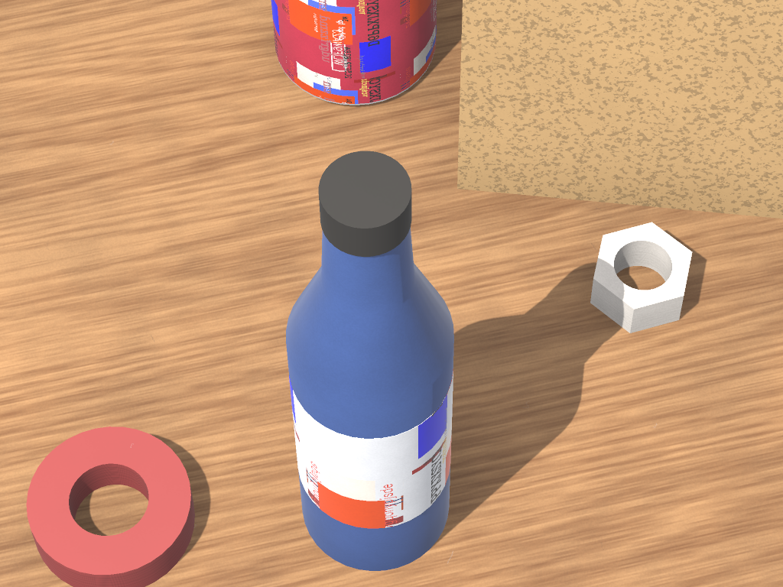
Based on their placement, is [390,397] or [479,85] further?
[479,85]

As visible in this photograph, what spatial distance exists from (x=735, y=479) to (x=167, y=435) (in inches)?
9.25

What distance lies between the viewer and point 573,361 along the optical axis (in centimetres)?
96.6

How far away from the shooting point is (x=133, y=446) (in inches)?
36.46

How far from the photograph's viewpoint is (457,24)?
1059 mm

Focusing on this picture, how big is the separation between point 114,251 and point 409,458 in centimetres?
21.7

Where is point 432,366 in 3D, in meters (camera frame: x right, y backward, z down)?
(0.014, -0.801, 0.026)

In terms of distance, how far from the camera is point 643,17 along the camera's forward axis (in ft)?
2.933

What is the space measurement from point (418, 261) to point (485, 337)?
0.155 ft

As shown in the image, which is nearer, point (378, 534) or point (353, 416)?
point (353, 416)

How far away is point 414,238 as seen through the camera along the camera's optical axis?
39.33 inches

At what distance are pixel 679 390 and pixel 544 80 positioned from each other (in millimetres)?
142

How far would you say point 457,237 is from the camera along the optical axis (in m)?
0.999

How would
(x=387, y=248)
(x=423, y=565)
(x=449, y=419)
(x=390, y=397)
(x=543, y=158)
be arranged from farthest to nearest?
(x=543, y=158), (x=423, y=565), (x=449, y=419), (x=390, y=397), (x=387, y=248)

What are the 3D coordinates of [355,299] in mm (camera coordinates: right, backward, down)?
(-12, -765, 2)

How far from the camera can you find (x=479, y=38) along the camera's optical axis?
91.8cm

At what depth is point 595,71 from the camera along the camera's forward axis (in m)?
0.927
